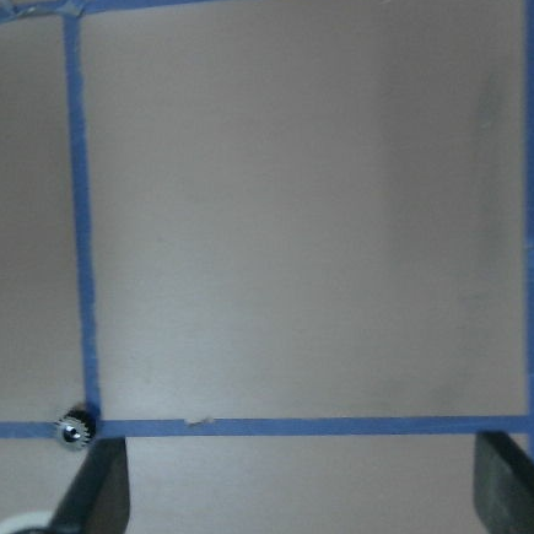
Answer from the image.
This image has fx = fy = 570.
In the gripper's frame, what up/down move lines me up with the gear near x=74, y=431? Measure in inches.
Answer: down 2.9 in
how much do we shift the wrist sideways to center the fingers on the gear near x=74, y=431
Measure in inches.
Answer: left 4.7 in
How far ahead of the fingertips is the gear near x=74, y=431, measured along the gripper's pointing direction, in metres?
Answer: around 0.166 m
